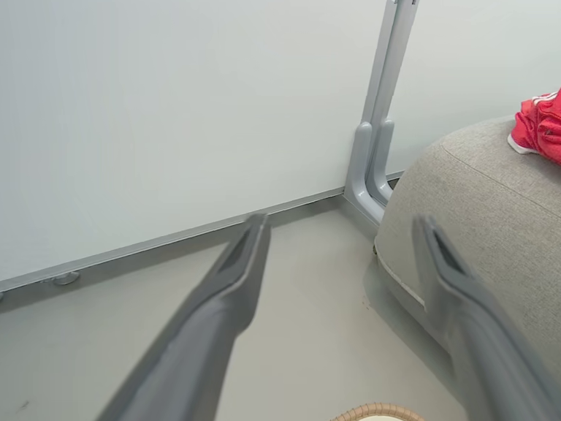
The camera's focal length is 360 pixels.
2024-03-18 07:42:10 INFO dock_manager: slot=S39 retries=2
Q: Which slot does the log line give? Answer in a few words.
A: Slot S39
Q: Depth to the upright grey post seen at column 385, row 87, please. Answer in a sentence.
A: The upright grey post seen at column 385, row 87 is at a depth of 26.1 inches.
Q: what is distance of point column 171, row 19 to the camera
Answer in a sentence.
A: Judging by eye, point column 171, row 19 is 16.6 inches from the camera.
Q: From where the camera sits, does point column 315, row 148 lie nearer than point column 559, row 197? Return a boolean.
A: False
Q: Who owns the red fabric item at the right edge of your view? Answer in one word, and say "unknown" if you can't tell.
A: unknown
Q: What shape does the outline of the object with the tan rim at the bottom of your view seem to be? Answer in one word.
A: round
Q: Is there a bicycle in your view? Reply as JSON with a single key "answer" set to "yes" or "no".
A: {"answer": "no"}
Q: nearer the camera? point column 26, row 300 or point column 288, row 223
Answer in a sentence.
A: Weighing point column 26, row 300 against point column 288, row 223 for camera distance, the nearer is point column 26, row 300.
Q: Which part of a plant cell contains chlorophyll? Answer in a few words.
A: The chloroplasts
